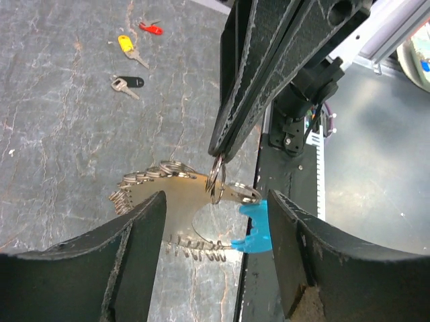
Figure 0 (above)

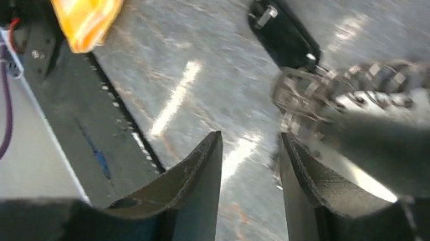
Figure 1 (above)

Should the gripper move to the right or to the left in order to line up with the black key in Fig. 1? right
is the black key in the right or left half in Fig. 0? left
